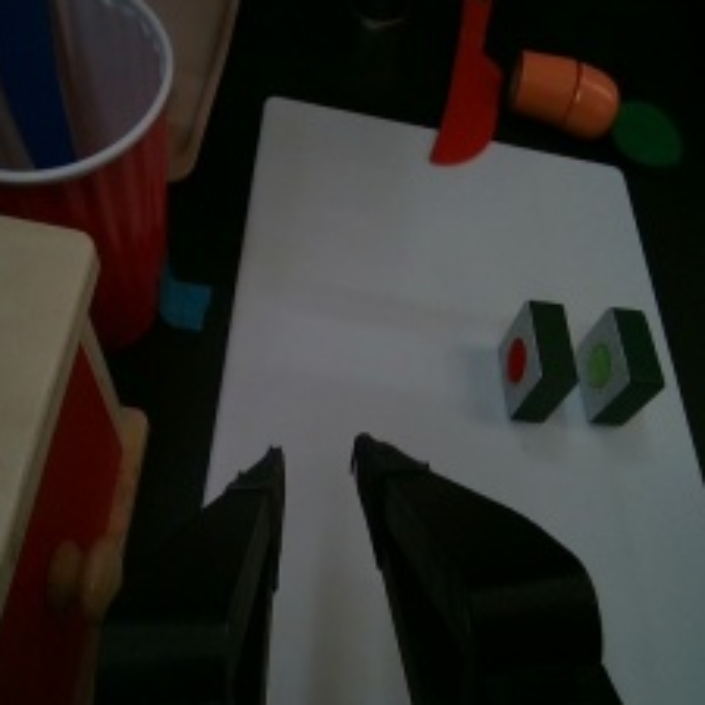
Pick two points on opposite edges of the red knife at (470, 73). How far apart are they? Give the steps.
Actual size ≈ 3.8 cm
Edges: (452, 70), (501, 80)
Size in the image = √((501 - 452)² + (80 - 70)²) = 50 px
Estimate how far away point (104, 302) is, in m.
0.218
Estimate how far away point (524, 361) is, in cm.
24.3
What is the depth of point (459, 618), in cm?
7.6
